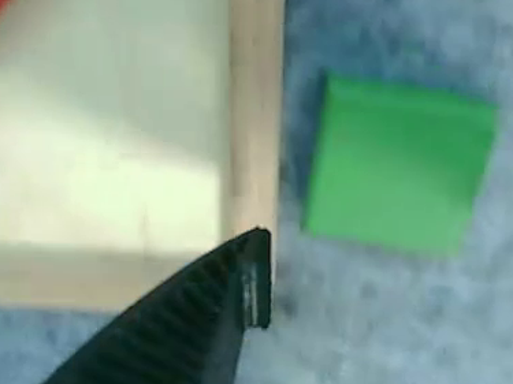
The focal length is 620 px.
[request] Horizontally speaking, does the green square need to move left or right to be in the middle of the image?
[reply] Left.
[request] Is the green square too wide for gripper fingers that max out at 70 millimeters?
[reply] Nope.
